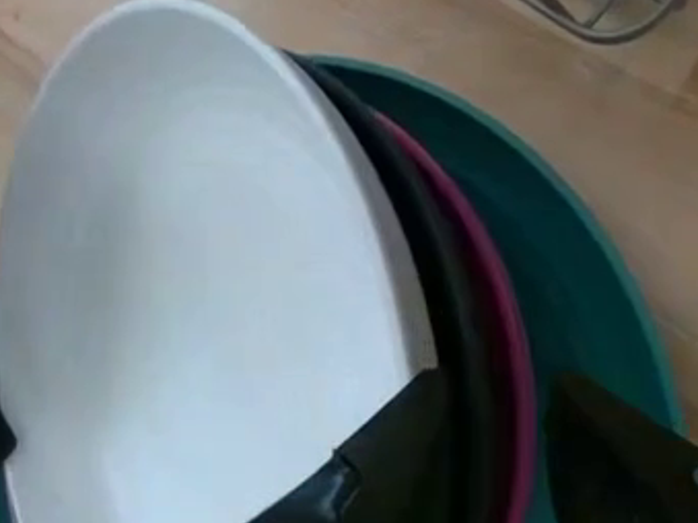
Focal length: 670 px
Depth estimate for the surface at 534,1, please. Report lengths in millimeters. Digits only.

212

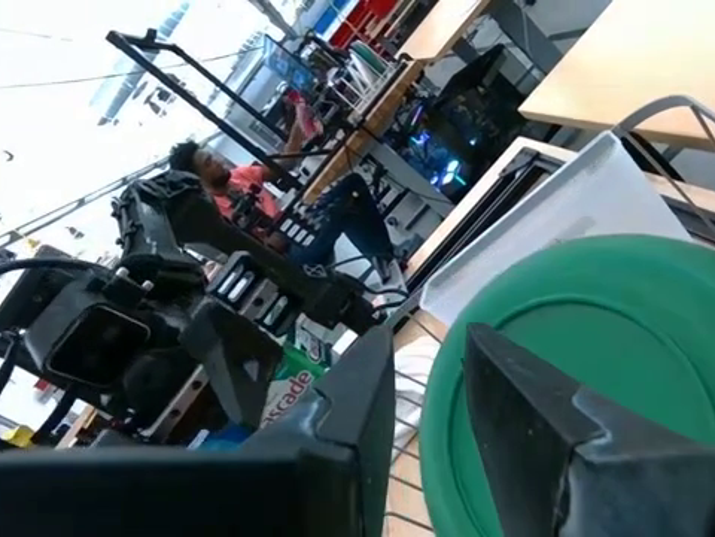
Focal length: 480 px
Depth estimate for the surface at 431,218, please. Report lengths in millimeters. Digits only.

3319

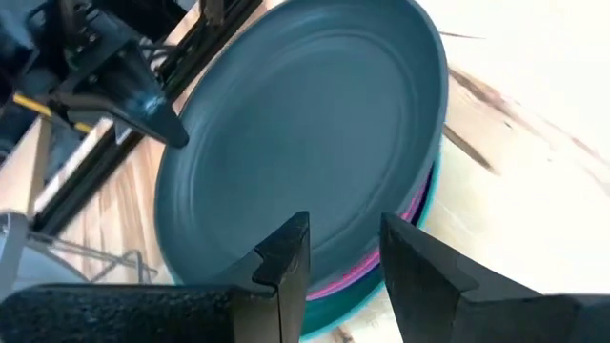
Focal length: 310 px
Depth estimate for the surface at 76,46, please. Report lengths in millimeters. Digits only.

180

